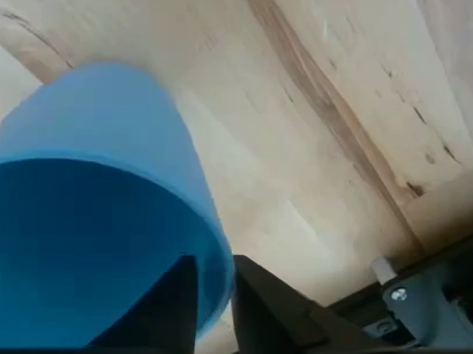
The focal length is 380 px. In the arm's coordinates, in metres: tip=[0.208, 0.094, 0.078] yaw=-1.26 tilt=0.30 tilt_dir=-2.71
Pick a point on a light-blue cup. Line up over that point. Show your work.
Light-blue cup: at (53, 225)
Going straight down, the gripper lands at: (198, 128)
Gap right in the picture ~ -0.058 m
Gap up in the picture ~ -0.010 m
Picture right, in the arm's axes = (cos(yaw), sin(yaw)) = (cos(-1.26), sin(-1.26)) = (0.306, -0.952)
Picture up, in the arm's axes = (-sin(yaw), cos(yaw)) = (0.952, 0.306)
Move = gap right * picture right + gap up * picture up = -0.058 * (0.306, -0.952) + (-0.010) * (0.952, 0.306) = (-0.027, 0.052) m
Goal = tip + move = (0.208, 0.094) + (-0.027, 0.052) = (0.181, 0.146) m
Length of the move = sqrt((-0.027)**2 + 0.052**2) = 0.059 m
Lined up before moving (within 0.02 m)? 0.059 >= 0.02, so no
